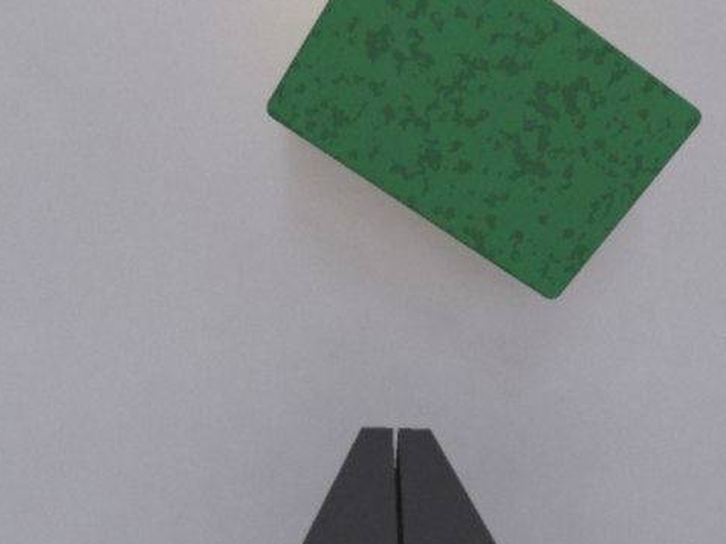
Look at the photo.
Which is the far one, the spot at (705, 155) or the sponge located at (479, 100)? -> The spot at (705, 155)
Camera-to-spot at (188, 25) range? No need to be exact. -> 187 mm
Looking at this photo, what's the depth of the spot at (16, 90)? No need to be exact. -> 194 mm
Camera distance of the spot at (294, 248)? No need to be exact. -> 209 mm
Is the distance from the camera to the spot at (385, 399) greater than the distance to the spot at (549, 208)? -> Yes
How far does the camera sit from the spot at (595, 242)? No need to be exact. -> 167 mm
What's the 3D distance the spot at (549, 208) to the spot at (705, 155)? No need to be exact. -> 70 mm
